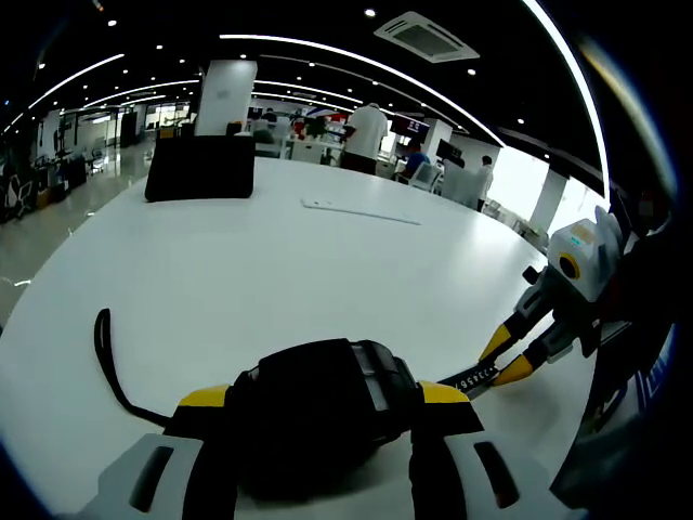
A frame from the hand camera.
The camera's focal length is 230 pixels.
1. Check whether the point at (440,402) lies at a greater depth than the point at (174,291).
nope
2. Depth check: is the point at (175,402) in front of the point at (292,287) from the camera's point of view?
yep
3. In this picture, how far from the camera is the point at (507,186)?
424.3 cm
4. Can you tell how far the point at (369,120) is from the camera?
244.1 cm
